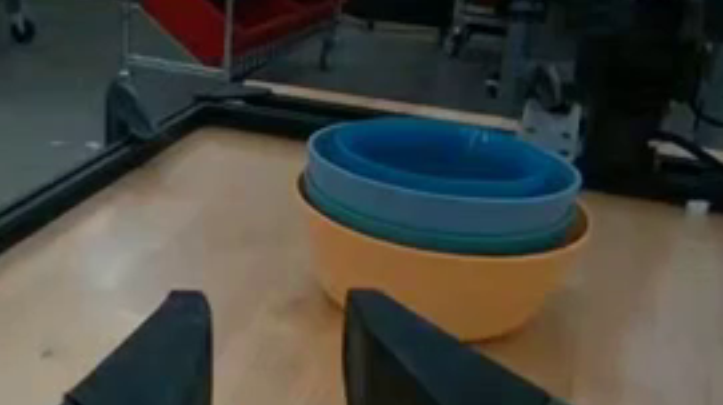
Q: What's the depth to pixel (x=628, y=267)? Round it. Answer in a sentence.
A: The depth at pixel (x=628, y=267) is 62 centimetres.
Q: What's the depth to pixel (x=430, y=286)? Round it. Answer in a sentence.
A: The depth at pixel (x=430, y=286) is 47 centimetres.
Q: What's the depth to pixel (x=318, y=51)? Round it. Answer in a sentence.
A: The depth at pixel (x=318, y=51) is 402 centimetres.
